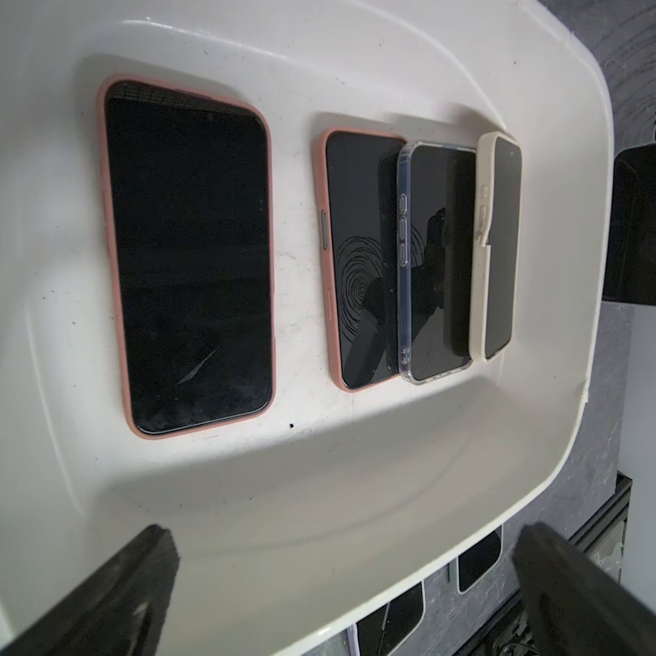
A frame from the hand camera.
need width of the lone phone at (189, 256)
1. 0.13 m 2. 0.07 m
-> 2
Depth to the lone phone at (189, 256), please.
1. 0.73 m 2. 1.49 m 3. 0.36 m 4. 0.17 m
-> 4
